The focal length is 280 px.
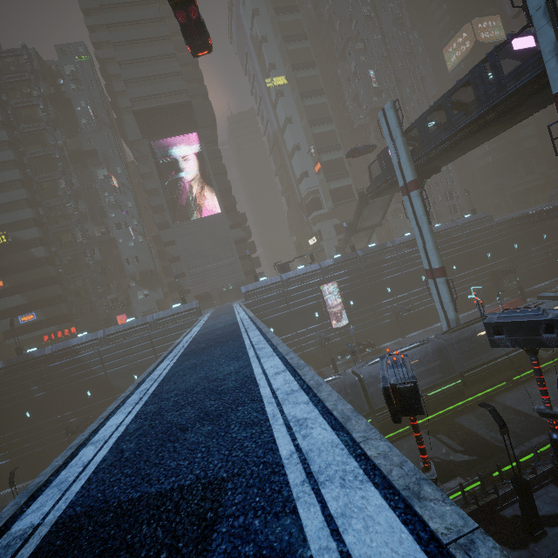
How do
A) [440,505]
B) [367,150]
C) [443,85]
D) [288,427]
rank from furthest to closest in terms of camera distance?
[443,85] → [367,150] → [288,427] → [440,505]

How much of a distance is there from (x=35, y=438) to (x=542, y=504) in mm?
45595

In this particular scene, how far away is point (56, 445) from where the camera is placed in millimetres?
32594

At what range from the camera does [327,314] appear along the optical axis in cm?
3888

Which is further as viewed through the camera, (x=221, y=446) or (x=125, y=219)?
(x=125, y=219)

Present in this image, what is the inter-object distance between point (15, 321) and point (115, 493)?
5211 cm

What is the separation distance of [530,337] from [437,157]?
20.1m

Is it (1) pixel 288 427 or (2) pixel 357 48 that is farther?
(2) pixel 357 48

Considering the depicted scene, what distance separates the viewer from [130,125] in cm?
4891

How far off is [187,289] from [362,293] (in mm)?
30054

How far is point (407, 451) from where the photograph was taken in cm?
2061

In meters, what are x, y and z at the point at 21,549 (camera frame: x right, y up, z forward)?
(-2.81, -2.95, 3.04)

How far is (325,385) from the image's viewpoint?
469 centimetres

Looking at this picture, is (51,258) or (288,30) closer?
(51,258)

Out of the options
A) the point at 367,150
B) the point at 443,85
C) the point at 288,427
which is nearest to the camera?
the point at 288,427

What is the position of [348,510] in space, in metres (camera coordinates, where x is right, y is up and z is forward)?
(0.57, -1.92, 2.31)

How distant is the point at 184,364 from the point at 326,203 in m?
55.5

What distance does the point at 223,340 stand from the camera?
1227 cm

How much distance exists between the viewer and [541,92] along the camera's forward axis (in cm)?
1747

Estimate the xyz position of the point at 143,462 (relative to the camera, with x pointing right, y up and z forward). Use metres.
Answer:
(-1.98, -2.68, 4.08)

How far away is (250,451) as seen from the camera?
3.55 metres

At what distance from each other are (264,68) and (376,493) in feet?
257

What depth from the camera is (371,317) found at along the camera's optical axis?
4031cm
